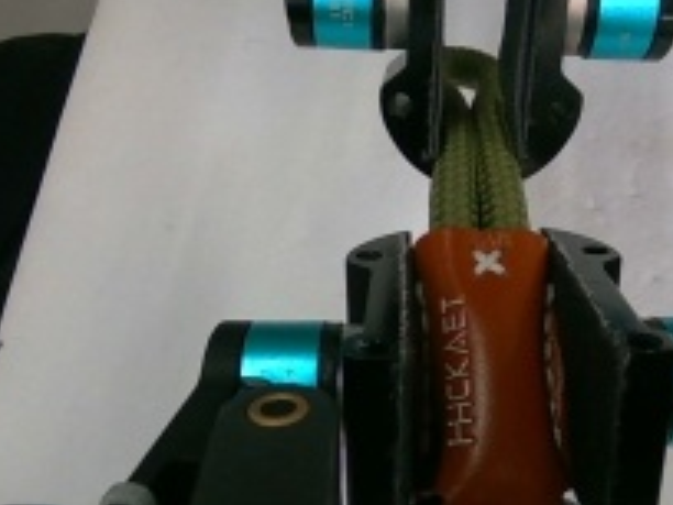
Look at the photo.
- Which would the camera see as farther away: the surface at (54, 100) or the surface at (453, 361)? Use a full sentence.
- Between the surface at (54, 100) and the surface at (453, 361), the greater distance from the camera belongs to the surface at (54, 100).
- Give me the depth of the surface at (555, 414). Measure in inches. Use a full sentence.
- From the look of it, the surface at (555, 414) is 3.3 inches from the camera.
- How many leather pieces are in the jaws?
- Just one
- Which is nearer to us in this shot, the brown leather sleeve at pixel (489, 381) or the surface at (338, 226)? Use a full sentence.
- Weighing the brown leather sleeve at pixel (489, 381) against the surface at (338, 226) for camera distance, the nearer is the brown leather sleeve at pixel (489, 381).
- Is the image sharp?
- No, slightly blurry
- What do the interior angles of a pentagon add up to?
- 540 degrees
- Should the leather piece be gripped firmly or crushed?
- Firmly
